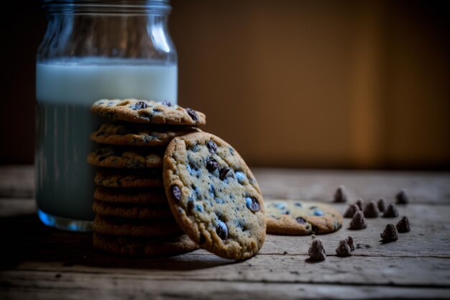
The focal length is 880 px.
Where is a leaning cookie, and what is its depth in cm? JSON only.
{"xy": [213, 196], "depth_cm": 47.8}
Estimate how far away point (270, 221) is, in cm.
52.9
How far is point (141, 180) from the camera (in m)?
0.464
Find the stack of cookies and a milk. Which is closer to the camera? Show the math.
Stack of cookies: at (136, 177), depth: about 46.9 cm
Milk: at (78, 124), depth: about 51.8 cm
Comparison: 46.9 < 51.8
Closer: stack of cookies
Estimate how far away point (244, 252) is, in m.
0.467
